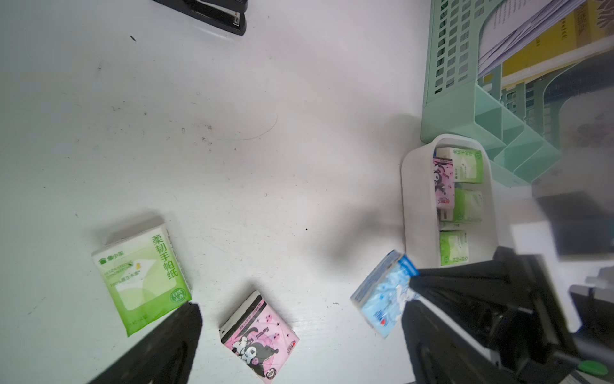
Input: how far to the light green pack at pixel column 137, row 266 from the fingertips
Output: 0.172 m
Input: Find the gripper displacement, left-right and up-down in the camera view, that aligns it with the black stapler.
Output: left: 0.096 m, up: 0.147 m
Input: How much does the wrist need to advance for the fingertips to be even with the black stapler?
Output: 0.255 m
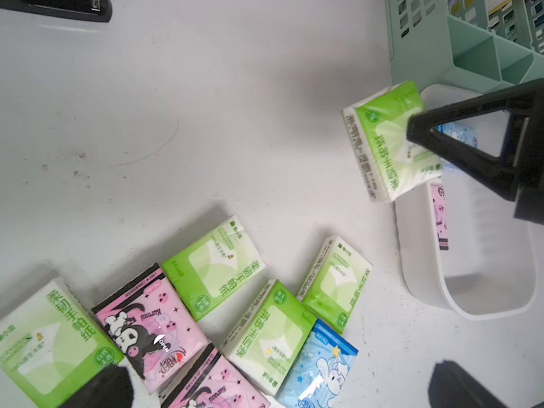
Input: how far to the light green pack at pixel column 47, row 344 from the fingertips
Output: 0.201 m
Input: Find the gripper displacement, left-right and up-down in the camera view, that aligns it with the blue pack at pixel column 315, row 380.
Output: right: 0.029 m, down: 0.173 m
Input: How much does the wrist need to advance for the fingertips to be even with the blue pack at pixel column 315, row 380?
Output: 0.120 m
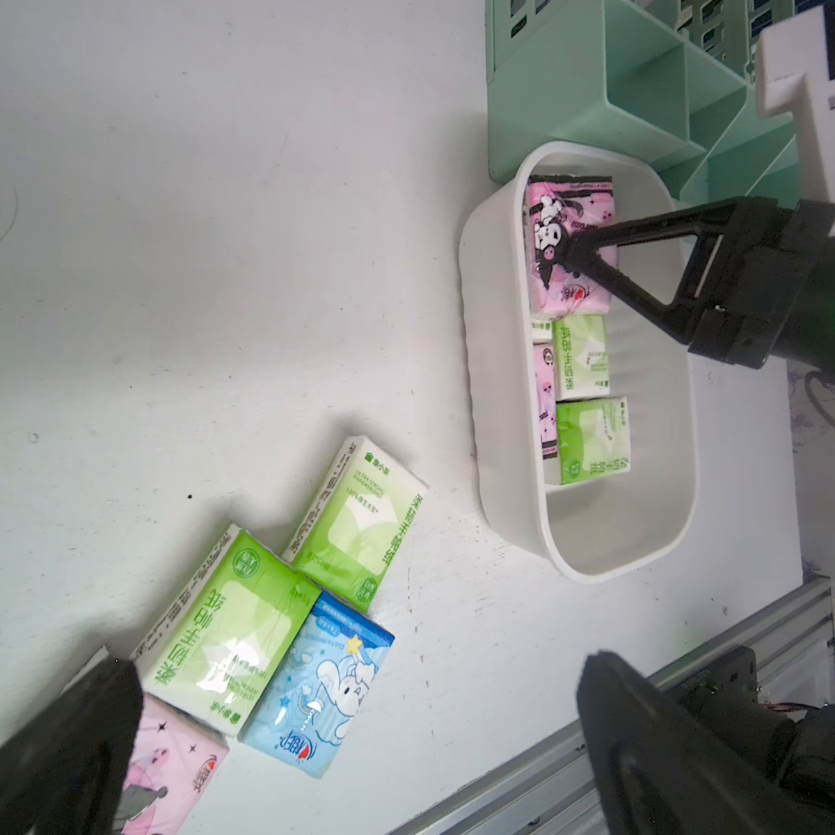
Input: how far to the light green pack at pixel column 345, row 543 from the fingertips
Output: 0.148 m
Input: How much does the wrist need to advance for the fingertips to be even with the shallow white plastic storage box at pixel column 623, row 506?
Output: 0.218 m
